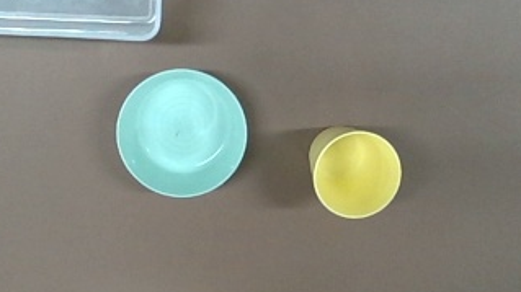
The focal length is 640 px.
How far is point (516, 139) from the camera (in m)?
0.629
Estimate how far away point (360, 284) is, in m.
0.654
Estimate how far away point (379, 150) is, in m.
0.567
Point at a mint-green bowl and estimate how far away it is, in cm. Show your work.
Position in the image: (180, 119)
Opposite edges: (116, 132), (245, 132)
Size in the image = 245 - 116 = 129 px
Real size ≈ 12.3 cm
Distance from the camera = focal length · real size / size in the image = 640 · 12.3 / 129 = 61.0 cm
